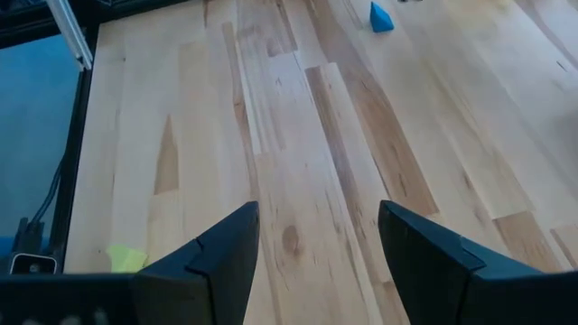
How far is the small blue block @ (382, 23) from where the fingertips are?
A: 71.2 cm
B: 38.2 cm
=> B
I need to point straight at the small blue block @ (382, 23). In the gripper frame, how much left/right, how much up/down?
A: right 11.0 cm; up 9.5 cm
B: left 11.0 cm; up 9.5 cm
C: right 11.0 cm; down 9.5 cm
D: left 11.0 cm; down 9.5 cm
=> A
